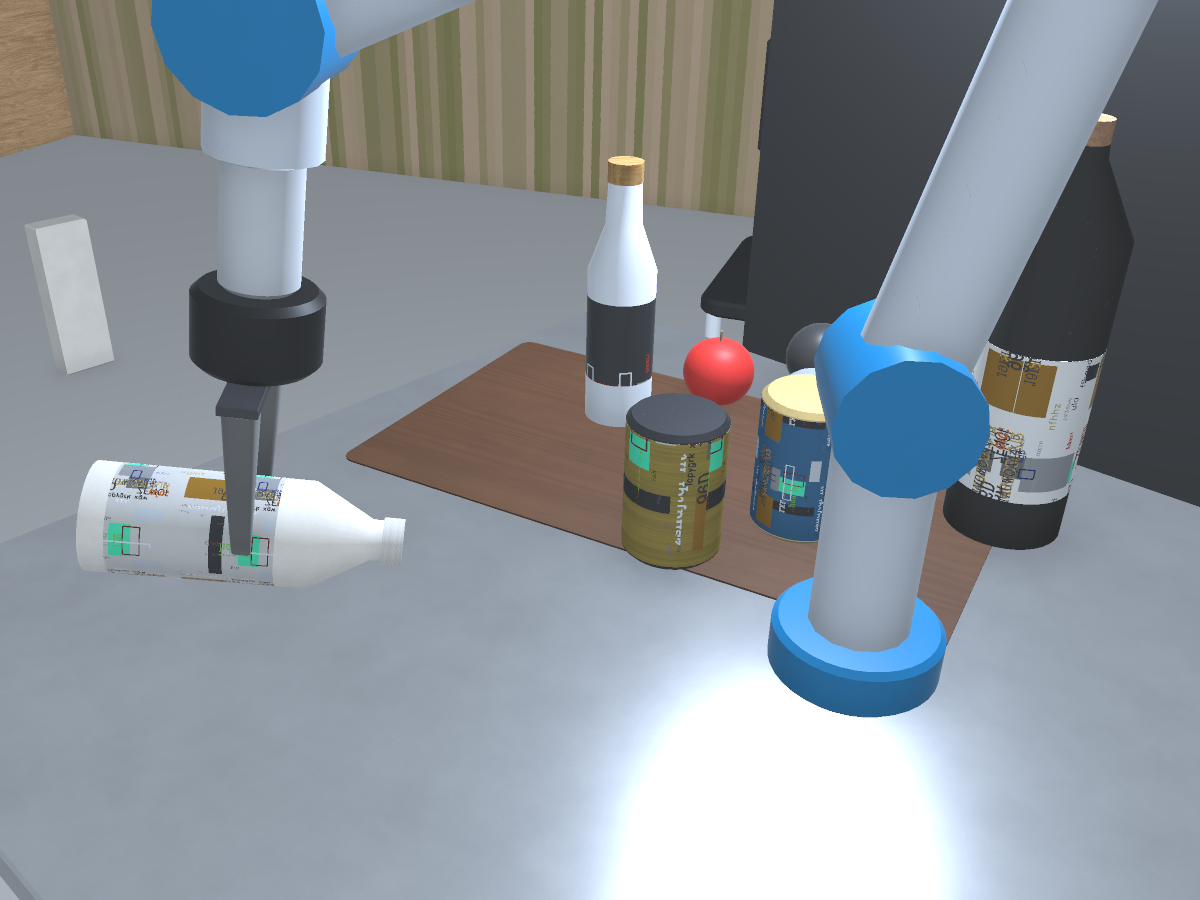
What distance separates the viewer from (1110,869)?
589mm

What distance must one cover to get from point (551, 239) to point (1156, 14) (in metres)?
2.768

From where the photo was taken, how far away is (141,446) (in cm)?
243.9

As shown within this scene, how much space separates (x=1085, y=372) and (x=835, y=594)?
0.870ft

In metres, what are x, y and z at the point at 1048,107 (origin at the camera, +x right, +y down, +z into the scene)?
(0.209, -0.160, 0.527)

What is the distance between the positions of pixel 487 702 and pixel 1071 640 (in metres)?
0.392

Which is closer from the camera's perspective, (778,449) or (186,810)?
(186,810)

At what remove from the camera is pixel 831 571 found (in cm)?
67.3

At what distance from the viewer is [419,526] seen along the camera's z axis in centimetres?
86.2

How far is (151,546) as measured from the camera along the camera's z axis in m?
0.667

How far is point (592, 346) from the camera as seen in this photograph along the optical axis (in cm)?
98.6

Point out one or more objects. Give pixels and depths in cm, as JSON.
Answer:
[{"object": "bottle", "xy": [620, 302], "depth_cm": 95.4}]

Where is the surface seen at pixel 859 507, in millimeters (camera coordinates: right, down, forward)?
(147, 33, 641)

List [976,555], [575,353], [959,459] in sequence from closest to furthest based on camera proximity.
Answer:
[959,459]
[976,555]
[575,353]

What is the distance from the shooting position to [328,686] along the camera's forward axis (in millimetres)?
699

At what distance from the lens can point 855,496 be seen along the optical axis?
0.639 metres

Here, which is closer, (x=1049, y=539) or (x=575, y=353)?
(x=1049, y=539)

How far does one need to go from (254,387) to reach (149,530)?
11.7cm
